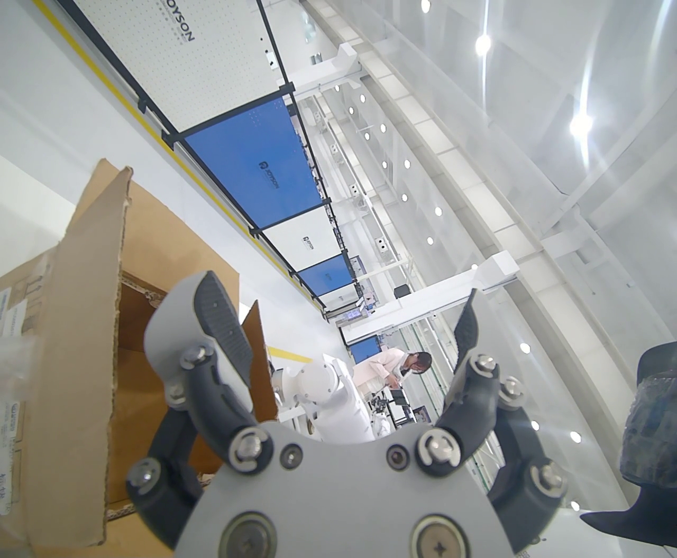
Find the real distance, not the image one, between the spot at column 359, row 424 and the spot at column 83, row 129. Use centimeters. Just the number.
194.5
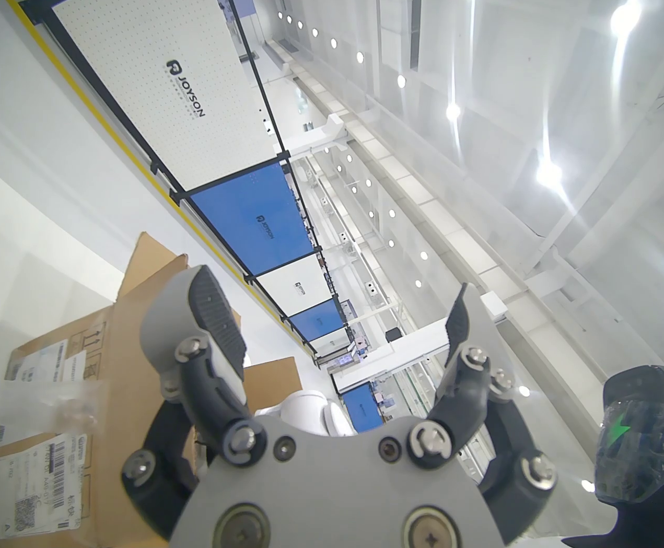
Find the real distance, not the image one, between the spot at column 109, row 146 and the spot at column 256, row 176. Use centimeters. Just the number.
111.5
